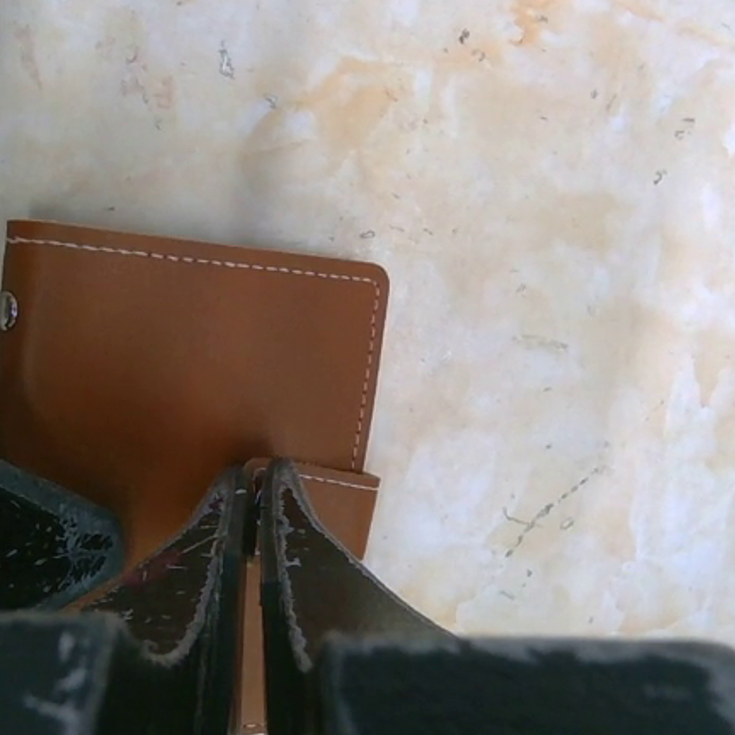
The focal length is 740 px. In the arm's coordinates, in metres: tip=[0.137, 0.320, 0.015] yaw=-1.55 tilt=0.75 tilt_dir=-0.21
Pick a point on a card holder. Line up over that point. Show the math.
Card holder: at (177, 363)
Spot straight below the gripper: (236, 458)
Offset right in the image ≈ -0.015 m
Offset up in the image ≈ 0.024 m
Image right, in the arm's axes = (cos(yaw), sin(yaw)) = (cos(-1.55), sin(-1.55)) = (0.021, -1.000)
Image up, in the arm's axes = (-sin(yaw), cos(yaw)) = (1.000, 0.021)
Move = offset right × image right + offset up × image up = -0.015 × (0.021, -1.000) + 0.024 × (1.000, 0.021) = (0.024, 0.016) m
Goal = tip + move = (0.137, 0.320) + (0.024, 0.016) = (0.161, 0.336) m
Length of the move = √(0.024² + 0.016²) = 0.029 m
Lined up before the move (within 0.02 m)? 0.029 ≥ 0.02, so no
